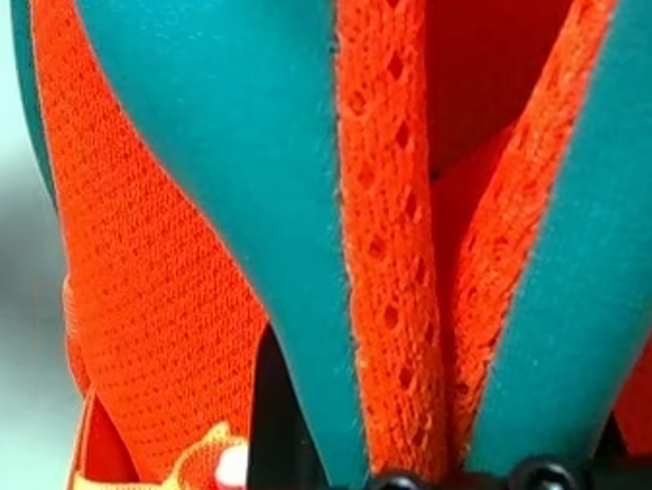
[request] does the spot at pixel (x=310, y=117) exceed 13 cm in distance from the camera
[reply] no
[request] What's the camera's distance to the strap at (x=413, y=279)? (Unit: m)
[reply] 0.07
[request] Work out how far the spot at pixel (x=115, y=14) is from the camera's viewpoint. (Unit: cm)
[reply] 7
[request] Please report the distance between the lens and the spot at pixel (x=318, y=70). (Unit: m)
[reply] 0.07
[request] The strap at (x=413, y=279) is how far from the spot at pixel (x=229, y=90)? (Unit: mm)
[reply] 25
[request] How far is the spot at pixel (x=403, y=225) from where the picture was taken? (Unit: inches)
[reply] 3
